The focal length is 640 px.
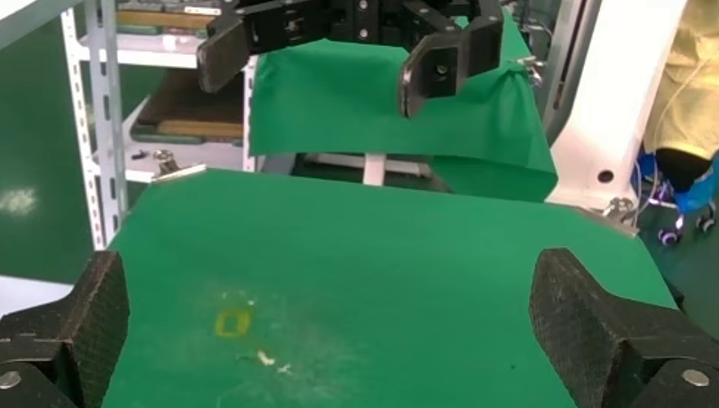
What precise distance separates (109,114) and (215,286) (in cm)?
22.2

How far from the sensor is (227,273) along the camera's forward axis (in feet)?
2.08

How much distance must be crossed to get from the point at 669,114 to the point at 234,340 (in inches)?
75.58

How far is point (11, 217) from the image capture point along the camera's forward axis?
197.0 cm

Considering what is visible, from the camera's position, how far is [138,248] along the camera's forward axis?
0.65 metres

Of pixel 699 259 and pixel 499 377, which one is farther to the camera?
pixel 699 259

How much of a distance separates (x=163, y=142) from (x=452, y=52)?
1.58 m

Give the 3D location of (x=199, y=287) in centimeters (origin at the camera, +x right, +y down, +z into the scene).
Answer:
(-15.8, 8.2, 61.1)

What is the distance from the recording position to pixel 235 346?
0.55 meters

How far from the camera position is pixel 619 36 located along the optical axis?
6.008 ft

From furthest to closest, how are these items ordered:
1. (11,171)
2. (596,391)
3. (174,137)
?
(11,171) → (174,137) → (596,391)

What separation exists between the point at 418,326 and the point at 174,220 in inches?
11.55

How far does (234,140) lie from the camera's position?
1.74 m

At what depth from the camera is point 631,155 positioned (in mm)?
1988

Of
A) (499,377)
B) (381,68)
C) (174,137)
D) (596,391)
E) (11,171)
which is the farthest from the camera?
(11,171)

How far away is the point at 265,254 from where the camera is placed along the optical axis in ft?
2.20

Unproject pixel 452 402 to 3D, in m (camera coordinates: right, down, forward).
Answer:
(0.075, 0.165, 0.536)

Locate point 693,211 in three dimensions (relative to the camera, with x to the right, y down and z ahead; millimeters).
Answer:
(1163, 30, 2402)

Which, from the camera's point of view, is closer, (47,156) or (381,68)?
(381,68)

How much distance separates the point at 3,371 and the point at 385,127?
1.37 m

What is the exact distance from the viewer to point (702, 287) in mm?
2261

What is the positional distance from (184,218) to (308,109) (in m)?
0.76
